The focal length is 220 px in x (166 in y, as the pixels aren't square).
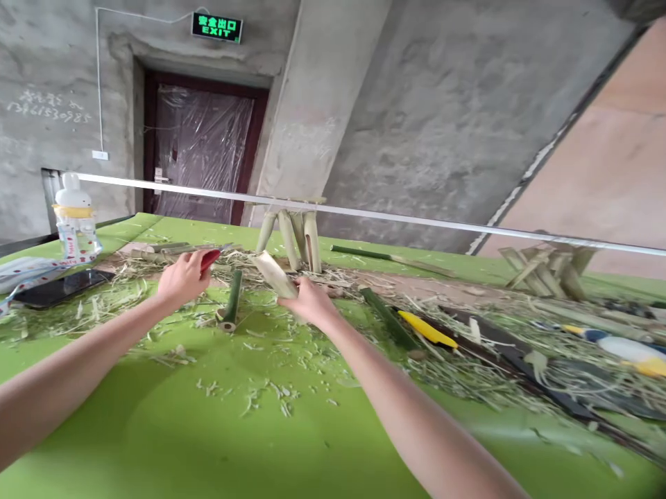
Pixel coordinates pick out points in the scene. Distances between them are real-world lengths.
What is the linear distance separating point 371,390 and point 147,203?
237.7 centimetres

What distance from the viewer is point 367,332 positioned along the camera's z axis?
0.474 m

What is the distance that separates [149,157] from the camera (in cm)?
145.6

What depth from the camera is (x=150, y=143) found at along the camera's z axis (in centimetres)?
142.0

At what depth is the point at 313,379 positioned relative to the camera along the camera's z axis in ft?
0.991

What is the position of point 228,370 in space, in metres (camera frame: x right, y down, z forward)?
(-0.127, 0.207, 0.258)

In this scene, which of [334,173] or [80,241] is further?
[334,173]

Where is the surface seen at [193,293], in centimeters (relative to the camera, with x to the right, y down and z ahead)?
(-19.9, 9.0, 28.5)

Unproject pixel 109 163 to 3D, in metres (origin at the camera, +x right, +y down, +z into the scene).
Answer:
(-1.683, -0.923, 1.237)

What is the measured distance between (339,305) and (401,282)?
401mm

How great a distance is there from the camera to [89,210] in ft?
1.175

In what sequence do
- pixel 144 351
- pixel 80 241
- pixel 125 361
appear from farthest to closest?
1. pixel 80 241
2. pixel 144 351
3. pixel 125 361

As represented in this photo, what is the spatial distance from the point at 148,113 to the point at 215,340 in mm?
2249

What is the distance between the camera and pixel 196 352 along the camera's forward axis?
0.858 feet

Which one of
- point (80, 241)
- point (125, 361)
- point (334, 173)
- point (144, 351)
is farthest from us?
point (334, 173)

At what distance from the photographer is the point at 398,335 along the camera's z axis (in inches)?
19.59

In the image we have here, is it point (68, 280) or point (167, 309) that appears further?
point (68, 280)

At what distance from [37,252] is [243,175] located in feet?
5.586

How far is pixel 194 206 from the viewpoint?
1817 millimetres

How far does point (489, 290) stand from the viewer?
1.092m

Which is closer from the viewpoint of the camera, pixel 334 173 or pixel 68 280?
pixel 68 280

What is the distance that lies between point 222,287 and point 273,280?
155 mm

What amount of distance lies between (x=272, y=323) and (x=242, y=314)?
0.058 metres
